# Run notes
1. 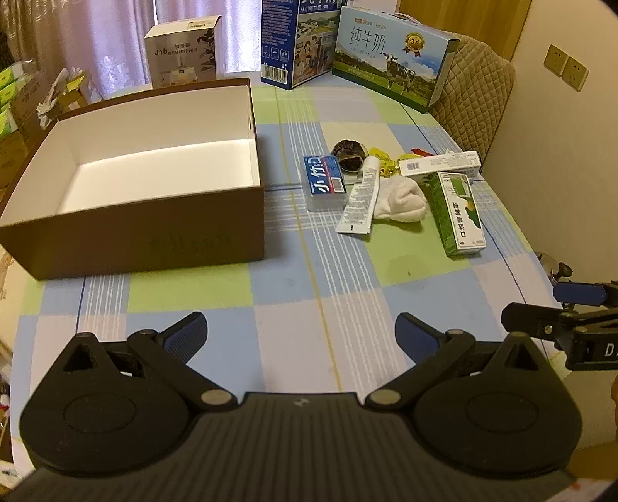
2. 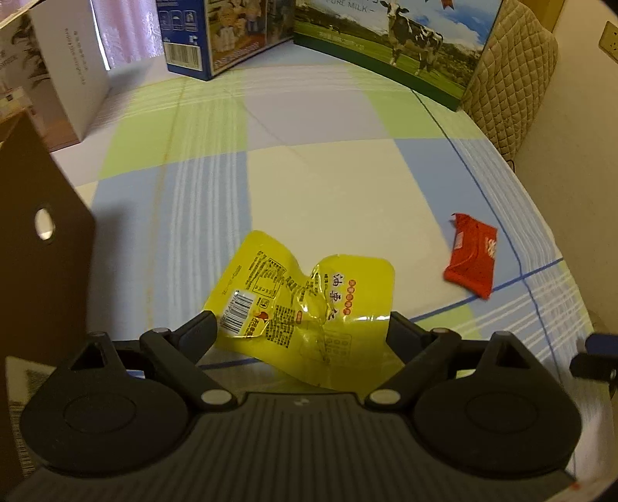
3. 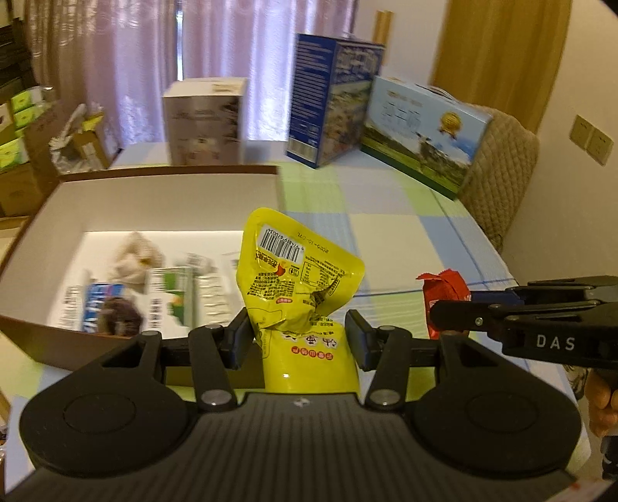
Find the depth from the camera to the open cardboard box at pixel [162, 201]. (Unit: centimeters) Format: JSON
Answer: {"result_cm": 37.6}
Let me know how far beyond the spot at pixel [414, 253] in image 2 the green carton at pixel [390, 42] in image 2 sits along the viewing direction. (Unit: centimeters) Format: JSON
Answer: {"result_cm": 9.1}
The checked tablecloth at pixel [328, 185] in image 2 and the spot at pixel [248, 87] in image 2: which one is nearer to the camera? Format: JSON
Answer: {"result": "checked tablecloth at pixel [328, 185] in image 2"}
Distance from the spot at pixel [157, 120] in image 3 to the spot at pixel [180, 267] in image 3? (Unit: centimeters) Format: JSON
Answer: {"result_cm": 139.4}
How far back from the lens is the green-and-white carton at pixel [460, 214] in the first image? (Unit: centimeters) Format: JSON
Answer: {"result_cm": 34.6}
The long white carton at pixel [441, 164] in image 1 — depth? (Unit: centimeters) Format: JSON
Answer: {"result_cm": 36.6}
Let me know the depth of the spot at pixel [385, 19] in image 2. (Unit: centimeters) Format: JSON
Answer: {"result_cm": 27.1}
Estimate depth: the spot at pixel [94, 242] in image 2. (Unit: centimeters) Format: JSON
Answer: {"result_cm": 18.6}
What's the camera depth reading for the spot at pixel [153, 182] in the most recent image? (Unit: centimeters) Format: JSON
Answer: {"result_cm": 35.2}
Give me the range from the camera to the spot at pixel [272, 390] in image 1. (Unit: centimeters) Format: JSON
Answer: {"result_cm": 24.7}
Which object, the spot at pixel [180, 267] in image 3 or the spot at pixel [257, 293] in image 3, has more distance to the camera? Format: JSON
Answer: {"result": "spot at pixel [180, 267] in image 3"}
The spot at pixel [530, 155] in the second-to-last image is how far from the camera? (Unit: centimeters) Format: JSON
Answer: {"result_cm": 59.6}
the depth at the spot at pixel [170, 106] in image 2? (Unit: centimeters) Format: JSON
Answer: {"result_cm": 27.5}
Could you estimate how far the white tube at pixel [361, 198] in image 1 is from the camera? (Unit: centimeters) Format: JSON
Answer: {"result_cm": 38.3}
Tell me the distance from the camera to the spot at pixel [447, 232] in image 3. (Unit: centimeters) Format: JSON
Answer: {"result_cm": 50.5}
